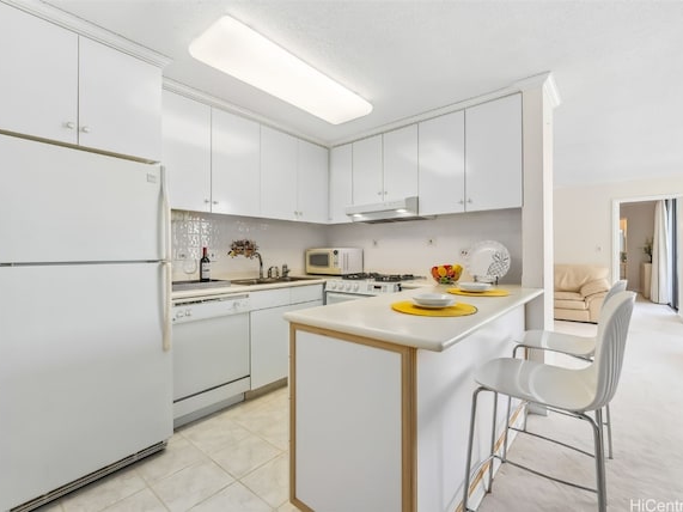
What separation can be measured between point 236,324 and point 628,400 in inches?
120

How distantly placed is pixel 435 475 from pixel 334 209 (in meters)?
2.71

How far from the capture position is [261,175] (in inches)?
117

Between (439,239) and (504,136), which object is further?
(439,239)

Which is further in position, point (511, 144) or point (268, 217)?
point (268, 217)

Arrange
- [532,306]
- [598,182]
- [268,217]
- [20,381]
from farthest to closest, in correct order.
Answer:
[598,182], [268,217], [532,306], [20,381]

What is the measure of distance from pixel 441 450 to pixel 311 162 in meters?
2.85

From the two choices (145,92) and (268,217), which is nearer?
(145,92)

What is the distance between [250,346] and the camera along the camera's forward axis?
2.54 metres

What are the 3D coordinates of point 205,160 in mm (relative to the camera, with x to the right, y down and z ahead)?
(-1044, -728, 2551)

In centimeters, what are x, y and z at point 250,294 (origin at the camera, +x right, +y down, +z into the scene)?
(-69, 30, 254)

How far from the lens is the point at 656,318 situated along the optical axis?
17.4 ft

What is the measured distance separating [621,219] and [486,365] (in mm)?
9543

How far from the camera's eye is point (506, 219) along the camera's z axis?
283 cm

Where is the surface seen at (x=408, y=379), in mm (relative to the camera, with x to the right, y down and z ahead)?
(215, 396, 1057)

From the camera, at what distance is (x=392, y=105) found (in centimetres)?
267

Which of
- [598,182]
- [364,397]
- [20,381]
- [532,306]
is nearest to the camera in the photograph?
[364,397]

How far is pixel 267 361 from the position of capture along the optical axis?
2.66 metres

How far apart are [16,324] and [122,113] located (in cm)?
118

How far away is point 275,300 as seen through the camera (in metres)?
2.73

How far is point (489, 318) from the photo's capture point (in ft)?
4.15

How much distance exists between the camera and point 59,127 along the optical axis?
1.66 metres

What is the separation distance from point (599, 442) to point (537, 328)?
1.38 metres
